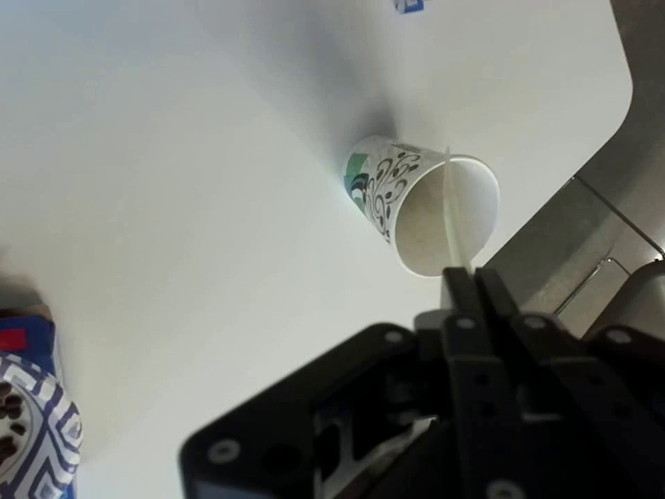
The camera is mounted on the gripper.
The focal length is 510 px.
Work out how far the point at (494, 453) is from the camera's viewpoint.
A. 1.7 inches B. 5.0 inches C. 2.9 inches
C

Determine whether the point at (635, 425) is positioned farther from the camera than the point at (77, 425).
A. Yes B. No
B

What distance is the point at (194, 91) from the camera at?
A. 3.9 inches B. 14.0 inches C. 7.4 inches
B

